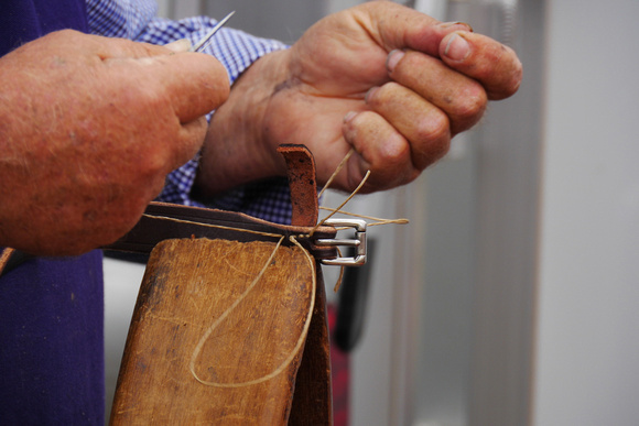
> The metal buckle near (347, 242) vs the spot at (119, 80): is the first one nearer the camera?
no
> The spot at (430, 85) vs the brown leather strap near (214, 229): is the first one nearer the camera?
no
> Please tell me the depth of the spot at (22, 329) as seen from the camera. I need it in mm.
~435 mm
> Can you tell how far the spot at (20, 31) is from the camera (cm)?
~43.5 cm
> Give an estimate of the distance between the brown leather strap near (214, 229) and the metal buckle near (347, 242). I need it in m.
~0.067 m
